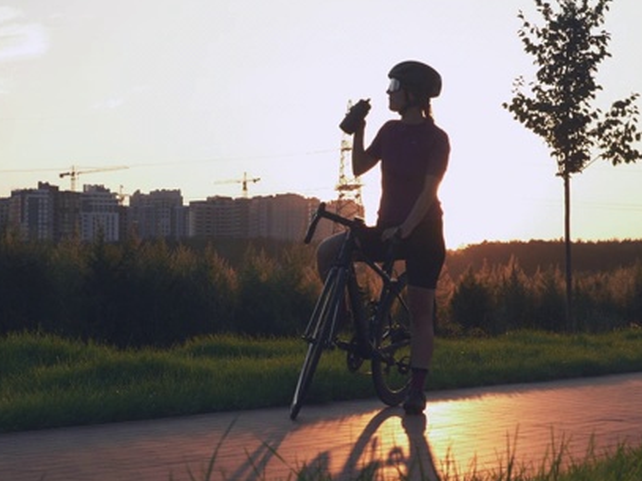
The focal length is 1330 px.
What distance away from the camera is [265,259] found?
24641mm

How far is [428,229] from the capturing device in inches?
362

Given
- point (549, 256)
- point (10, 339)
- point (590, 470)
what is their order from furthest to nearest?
point (549, 256) → point (10, 339) → point (590, 470)

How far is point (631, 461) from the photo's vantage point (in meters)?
5.93

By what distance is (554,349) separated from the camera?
51.6 ft

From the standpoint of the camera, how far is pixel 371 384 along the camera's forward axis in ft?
34.2

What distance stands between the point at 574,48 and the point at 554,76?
0.62m

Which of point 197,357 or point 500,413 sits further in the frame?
point 197,357

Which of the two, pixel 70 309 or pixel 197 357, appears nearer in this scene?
pixel 197 357

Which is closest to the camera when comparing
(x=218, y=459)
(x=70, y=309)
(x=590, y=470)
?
(x=590, y=470)

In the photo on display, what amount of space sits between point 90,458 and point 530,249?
7153cm

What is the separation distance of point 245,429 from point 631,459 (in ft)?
8.74

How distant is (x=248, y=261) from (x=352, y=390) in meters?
14.0

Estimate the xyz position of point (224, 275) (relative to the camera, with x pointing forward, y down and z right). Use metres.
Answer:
(22.78, 0.60, -1.65)

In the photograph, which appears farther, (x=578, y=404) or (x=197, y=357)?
(x=197, y=357)

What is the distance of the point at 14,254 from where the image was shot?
20219mm

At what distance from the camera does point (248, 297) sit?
2276 cm

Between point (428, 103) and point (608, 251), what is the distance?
68.6 metres

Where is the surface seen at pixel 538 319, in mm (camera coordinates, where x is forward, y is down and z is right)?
(29022, 1703, 4697)

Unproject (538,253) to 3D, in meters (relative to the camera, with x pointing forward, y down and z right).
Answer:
(76.65, 0.72, 12.41)

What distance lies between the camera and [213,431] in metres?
7.84

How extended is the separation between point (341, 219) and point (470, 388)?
3.07 meters

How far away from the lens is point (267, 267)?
23.8 meters
